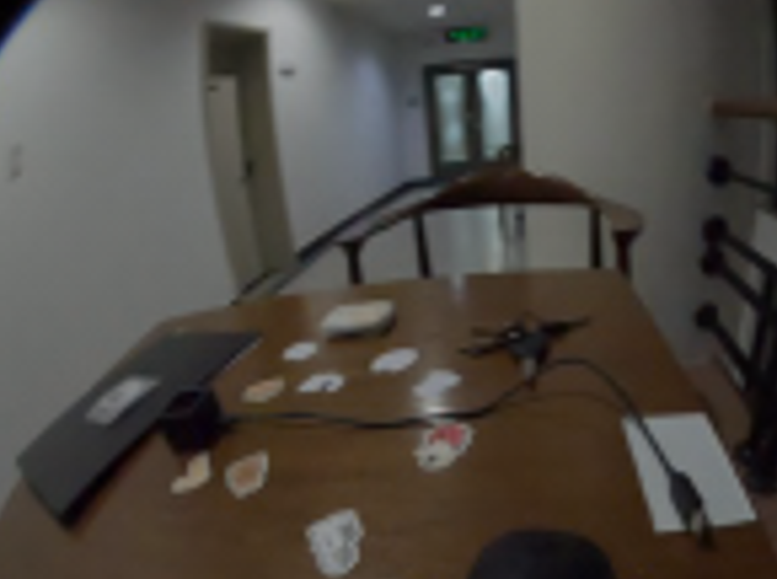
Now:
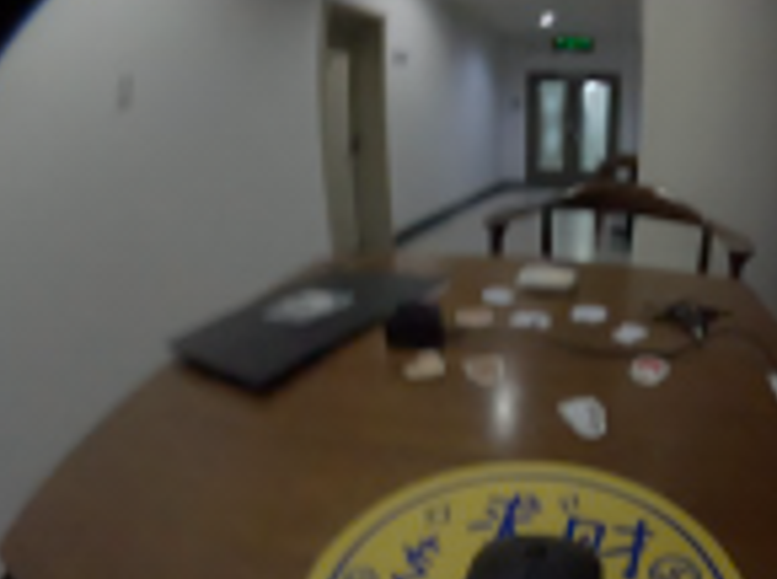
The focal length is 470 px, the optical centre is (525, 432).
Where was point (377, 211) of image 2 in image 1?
[277, 234]
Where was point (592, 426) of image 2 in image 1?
[341, 555]
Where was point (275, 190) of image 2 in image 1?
[167, 231]
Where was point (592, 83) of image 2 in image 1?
[488, 71]
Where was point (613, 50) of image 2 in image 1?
[508, 35]
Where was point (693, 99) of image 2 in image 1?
[572, 69]
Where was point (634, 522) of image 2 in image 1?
out of view
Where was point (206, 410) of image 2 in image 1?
[36, 545]
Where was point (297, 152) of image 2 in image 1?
[185, 188]
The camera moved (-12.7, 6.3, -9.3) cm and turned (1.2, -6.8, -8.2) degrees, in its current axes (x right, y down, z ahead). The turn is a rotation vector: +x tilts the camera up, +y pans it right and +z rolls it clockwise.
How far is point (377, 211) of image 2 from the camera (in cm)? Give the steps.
In image 1: (277, 234)
Lens distortion: too large to triangulate
Depth ~ 340.7 cm
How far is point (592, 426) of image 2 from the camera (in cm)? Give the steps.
In image 1: (341, 555)
Lens distortion: too large to triangulate
Depth ~ 33.2 cm
